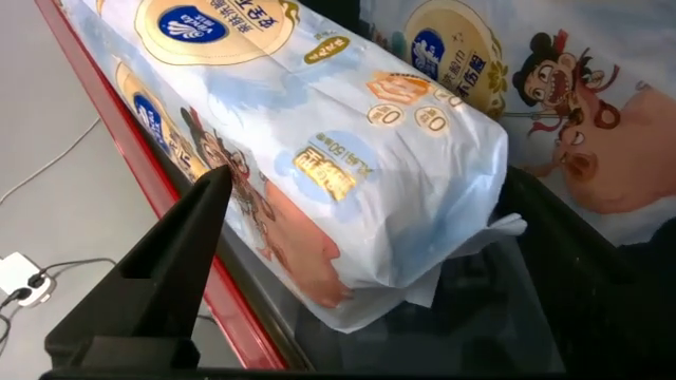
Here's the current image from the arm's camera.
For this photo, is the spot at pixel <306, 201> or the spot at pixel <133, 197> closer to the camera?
The spot at pixel <306, 201>.
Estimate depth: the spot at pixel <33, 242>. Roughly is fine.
Approx. 133 centimetres.
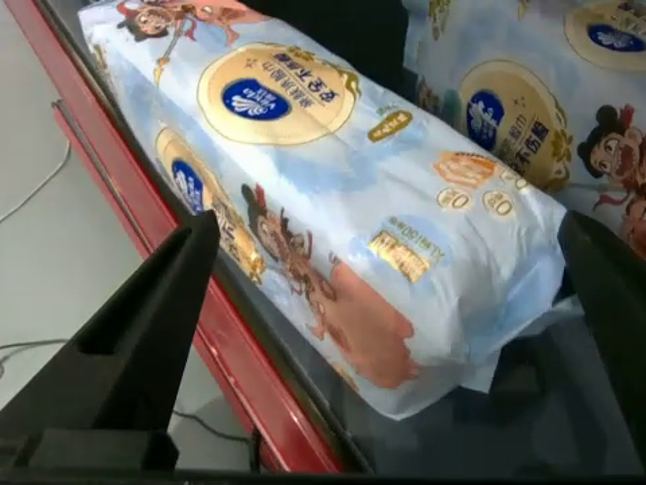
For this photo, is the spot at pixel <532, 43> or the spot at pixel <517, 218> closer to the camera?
The spot at pixel <517, 218>.
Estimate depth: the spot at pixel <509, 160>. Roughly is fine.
Approx. 23 centimetres.
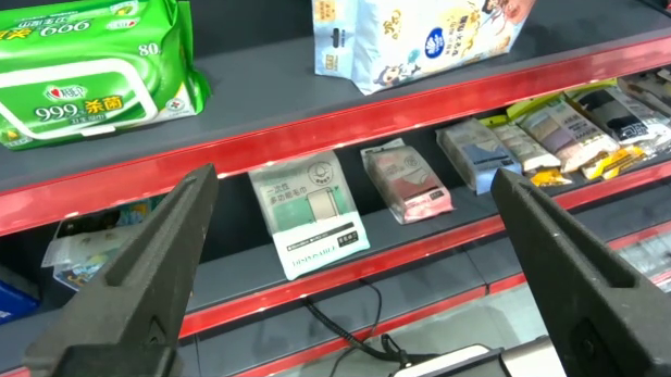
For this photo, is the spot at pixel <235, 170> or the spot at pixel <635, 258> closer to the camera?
The spot at pixel <235, 170>.
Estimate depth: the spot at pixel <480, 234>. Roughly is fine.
Approx. 82 centimetres.
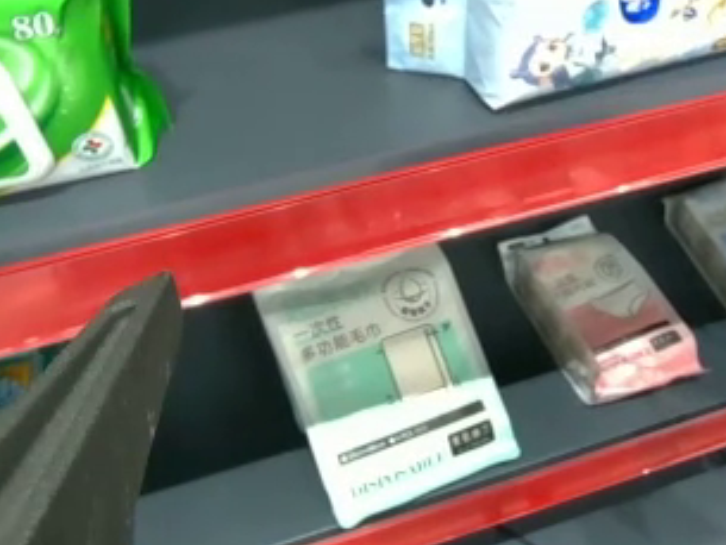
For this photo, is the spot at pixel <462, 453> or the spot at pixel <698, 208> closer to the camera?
The spot at pixel <462, 453>.
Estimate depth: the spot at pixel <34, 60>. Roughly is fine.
Approx. 33 centimetres.
